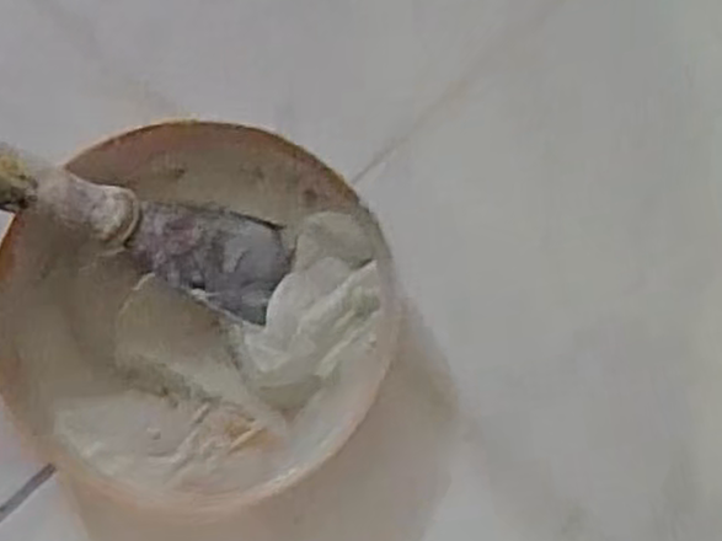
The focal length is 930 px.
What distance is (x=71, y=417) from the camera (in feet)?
1.588

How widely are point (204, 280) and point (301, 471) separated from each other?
0.364 ft

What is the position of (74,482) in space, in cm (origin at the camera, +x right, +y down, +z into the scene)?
(-14.7, 10.9, 48.1)

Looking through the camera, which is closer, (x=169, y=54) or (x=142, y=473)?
(x=142, y=473)

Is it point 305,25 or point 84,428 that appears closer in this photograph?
point 84,428

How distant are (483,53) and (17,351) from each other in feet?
1.045

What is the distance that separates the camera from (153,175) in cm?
50.6

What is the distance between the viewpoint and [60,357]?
483 mm

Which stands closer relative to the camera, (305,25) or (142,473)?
(142,473)

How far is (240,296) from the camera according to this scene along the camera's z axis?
19.47 inches

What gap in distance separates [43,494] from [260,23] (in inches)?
11.98

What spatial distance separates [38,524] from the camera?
1.567 ft

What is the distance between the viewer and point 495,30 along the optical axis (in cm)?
57.6

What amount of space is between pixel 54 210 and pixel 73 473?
0.135 metres

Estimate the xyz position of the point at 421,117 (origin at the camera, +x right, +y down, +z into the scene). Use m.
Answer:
(0.036, -0.092, 0.560)

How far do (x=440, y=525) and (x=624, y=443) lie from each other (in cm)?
10.8

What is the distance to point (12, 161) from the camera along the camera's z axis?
45.6 centimetres

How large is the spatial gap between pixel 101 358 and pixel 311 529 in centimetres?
14.0

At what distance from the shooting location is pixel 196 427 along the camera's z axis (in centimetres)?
49.0

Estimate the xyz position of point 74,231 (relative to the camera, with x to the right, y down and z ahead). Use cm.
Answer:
(-14.4, -1.9, 47.0)

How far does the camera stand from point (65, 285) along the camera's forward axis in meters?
0.477
